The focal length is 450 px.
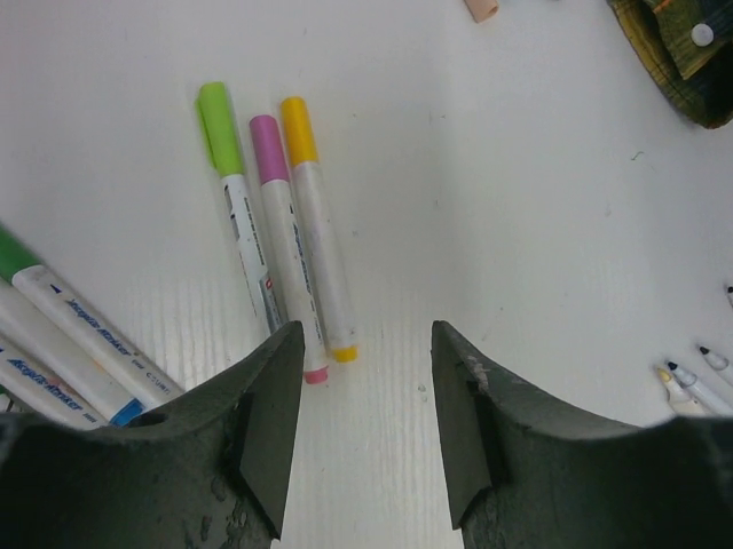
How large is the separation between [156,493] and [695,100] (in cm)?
31.0

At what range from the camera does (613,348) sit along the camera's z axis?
0.781 feet

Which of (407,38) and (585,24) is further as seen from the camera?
(585,24)

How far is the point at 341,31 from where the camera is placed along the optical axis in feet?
0.710

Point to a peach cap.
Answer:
(481, 9)

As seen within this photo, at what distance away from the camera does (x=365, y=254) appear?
0.213 meters

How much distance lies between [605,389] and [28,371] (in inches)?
10.57

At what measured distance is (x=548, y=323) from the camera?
9.09 inches

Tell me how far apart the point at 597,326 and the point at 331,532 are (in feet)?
0.554

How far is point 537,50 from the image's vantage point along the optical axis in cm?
23.8

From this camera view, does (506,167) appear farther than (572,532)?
Yes

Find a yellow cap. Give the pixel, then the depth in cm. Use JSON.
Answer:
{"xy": [298, 114], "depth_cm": 20.2}

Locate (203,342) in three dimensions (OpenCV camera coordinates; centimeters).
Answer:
(-7.5, 3.0, 19.6)

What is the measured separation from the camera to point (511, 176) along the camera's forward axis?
9.09 inches

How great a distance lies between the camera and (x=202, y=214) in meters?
0.199

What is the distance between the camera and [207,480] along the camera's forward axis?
0.061 meters

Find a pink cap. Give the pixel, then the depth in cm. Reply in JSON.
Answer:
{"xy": [266, 134], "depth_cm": 19.9}

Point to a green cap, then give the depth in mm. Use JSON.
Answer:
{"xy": [218, 113], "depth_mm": 194}

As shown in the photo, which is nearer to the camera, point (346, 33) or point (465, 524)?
point (465, 524)

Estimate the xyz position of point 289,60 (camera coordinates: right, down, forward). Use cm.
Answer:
(-4.0, -10.1, 21.0)

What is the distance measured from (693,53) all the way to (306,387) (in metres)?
0.273
